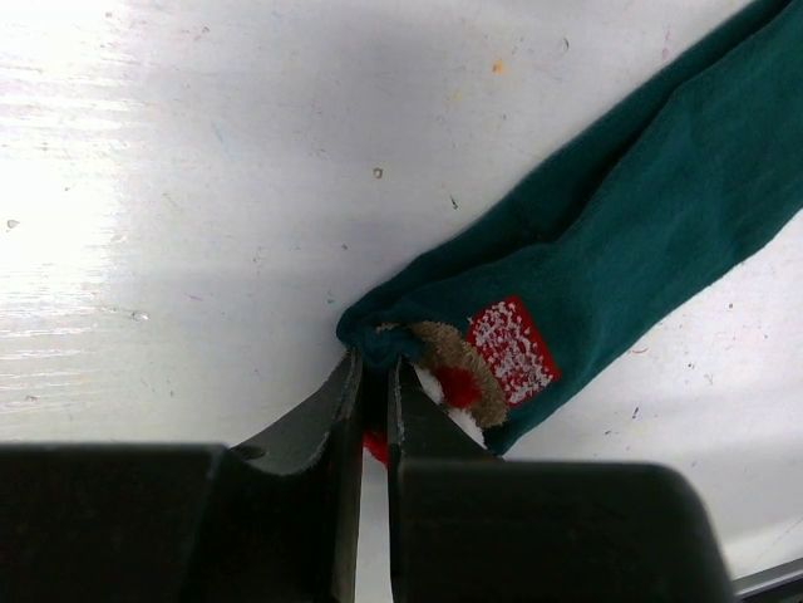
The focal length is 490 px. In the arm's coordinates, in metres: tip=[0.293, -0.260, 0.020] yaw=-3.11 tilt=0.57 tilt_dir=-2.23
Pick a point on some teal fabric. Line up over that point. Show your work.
Teal fabric: at (681, 182)
Going straight down, the gripper lands at: (367, 344)
Error right in the picture ~ 0.109 m
Error up in the picture ~ 0.048 m
Picture right, in the arm's axes = (cos(yaw), sin(yaw)) = (cos(-3.11), sin(-3.11)) = (-1.000, -0.032)
Picture up, in the arm's axes = (-sin(yaw), cos(yaw)) = (0.032, -1.000)
Move = error right * picture right + error up * picture up = 0.109 * (-1.000, -0.032) + 0.048 * (0.032, -1.000) = (-0.107, -0.051) m
Target = tip + move = (0.293, -0.260) + (-0.107, -0.051) = (0.186, -0.311) m
Length of the move = sqrt((-0.107)**2 + (-0.051)**2) = 0.119 m
Lined up to begin with (within 0.02 m)? 0.119 >= 0.02, so no
